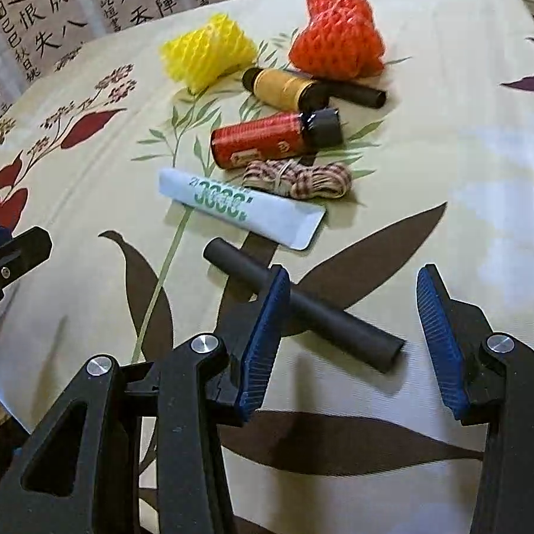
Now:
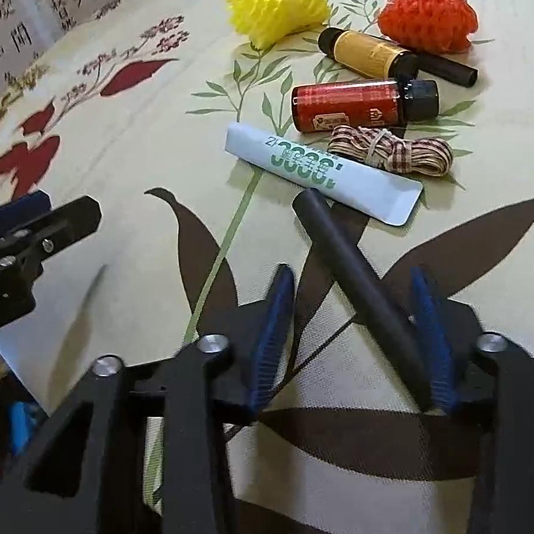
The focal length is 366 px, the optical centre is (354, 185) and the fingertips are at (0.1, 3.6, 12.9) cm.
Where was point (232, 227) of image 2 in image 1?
[167, 260]
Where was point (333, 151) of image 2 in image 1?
[246, 186]
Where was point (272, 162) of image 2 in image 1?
[196, 201]
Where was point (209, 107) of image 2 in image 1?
[150, 154]
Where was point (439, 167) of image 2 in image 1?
[338, 189]
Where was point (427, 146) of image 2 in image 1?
[326, 171]
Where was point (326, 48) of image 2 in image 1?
[249, 87]
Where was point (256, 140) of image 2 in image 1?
[182, 182]
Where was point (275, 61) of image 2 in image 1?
[207, 104]
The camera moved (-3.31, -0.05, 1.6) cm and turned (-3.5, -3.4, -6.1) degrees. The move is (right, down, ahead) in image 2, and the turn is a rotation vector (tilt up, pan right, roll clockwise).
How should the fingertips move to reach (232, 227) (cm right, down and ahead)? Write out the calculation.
In image 1: (167, 260)
Lens distortion: too large to triangulate
Depth by eye ≈ 15.6 cm
Right of the camera ≈ -5.5 cm
Down from the camera ≈ 1.9 cm
Offset = (right, down, depth) - fingertips = (-5.5, 1.9, 15.6) - (0.1, 3.6, 12.9) = (-5.6, -1.7, 2.7) cm
Between the fingers? no
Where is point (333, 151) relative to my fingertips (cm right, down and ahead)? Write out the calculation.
In image 1: (246, 186)
Lens distortion: small
With the camera's turn undone = (246, 186) rotated by (3.5, 3.4, 6.1) degrees = (271, 154)
Parallax in x = 271 - 333 = -62 px
Pixels from centre = 271 - 354 = -83 px
Depth = (focal length × move right - pixels from centre × move ahead) / parallax = (366 × (-3.31) - (-83) × 1.6) / (-62) = (-1211.46 - (-132.8)) / (-62) = -1078.66 / (-62) = 17.4 cm
Right of the camera = (x - centre x) × depth / focal length = (333 - 354) × 17.4 / 366 = -1.0 cm
Down from the camera = (y - centre y) × depth / focal length = (151 - 185) × 17.4 / 366 = -1.6 cm
Offset = (right, down, depth) - fingertips = (-1.0, -1.6, 17.4) - (0.1, 3.6, 12.9) = (-1.1, -5.2, 4.5) cm
Between the fingers? no
